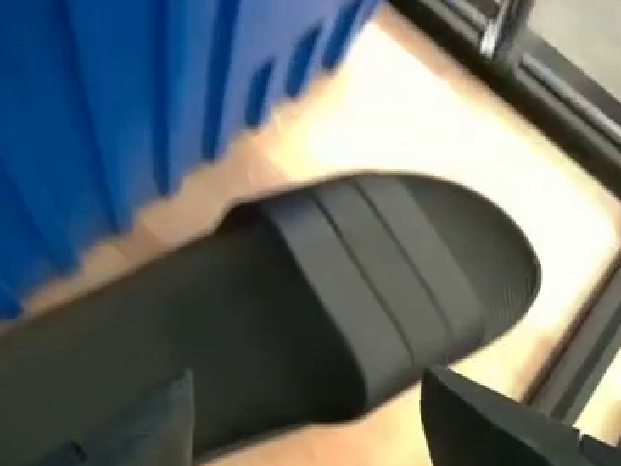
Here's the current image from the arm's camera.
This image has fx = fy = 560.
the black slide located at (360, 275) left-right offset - 27 millimeters right
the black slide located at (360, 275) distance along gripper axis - 117 millimeters
